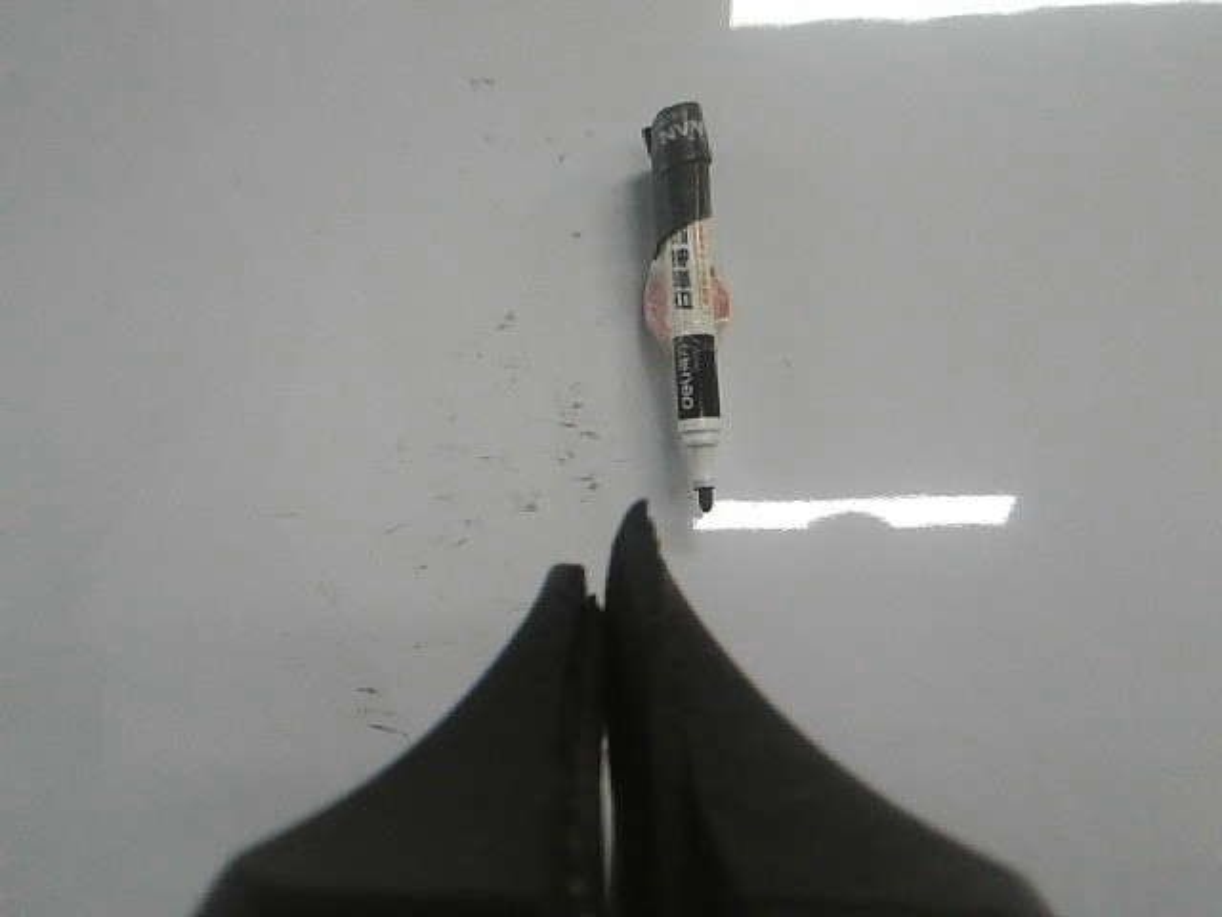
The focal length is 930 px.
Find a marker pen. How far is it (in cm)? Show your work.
Location: (686, 295)
Opposite edges: (644, 307), (728, 307)
Apparent span = 728 - 644 = 84 px
Physical span ≈ 2.9 cm
Depth = focal length · physical span / apparent span = 930 · 2.9 / 84 = 32.1 cm
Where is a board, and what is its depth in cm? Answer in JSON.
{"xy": [231, 287], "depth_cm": 34.1}
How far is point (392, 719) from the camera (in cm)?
31.4
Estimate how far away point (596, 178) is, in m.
0.345
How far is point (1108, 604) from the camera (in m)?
0.316
